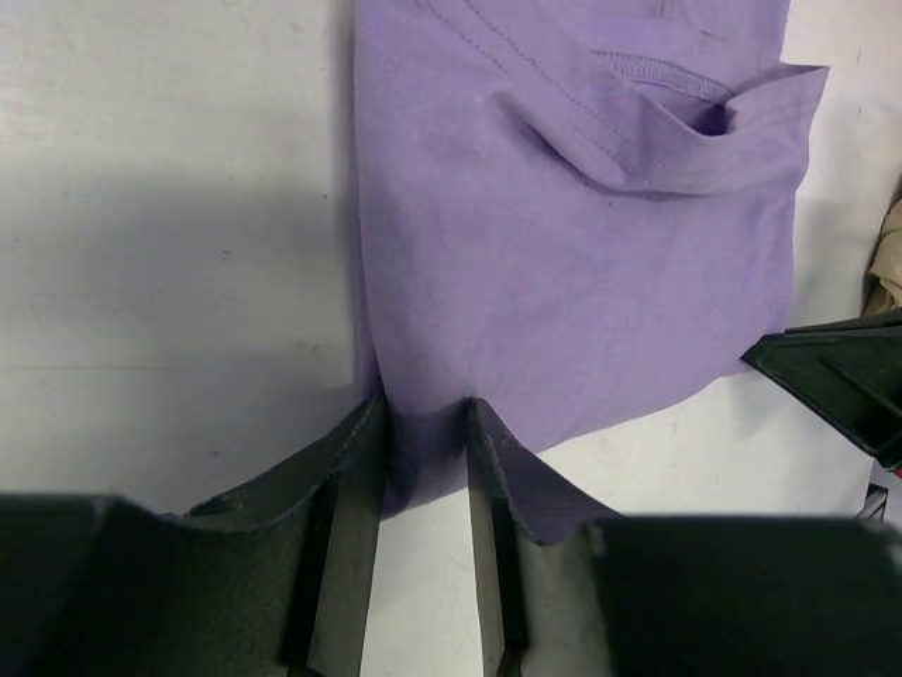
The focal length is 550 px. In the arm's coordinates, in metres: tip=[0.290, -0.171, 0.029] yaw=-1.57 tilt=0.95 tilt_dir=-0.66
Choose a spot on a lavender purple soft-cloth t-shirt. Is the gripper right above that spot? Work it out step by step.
Lavender purple soft-cloth t-shirt: at (581, 168)
Going straight down, the gripper lands at: (421, 405)
Error right in the picture ~ 0.062 m
Error up in the picture ~ 0.067 m
Picture right, in the arm's axes = (cos(yaw), sin(yaw)) = (cos(-1.57), sin(-1.57)) = (0.001, -1.000)
Picture up, in the arm's axes = (-sin(yaw), cos(yaw)) = (1.000, 0.001)
Move = error right * picture right + error up * picture up = 0.062 * (0.001, -1.000) + 0.067 * (1.000, 0.001) = (0.067, -0.062) m
Target = tip + move = (0.290, -0.171) + (0.067, -0.062) = (0.357, -0.233) m
Length of the move = sqrt(0.067**2 + (-0.062)**2) = 0.091 m
Lined up (within 0.02 m)? 0.091 >= 0.02, so no
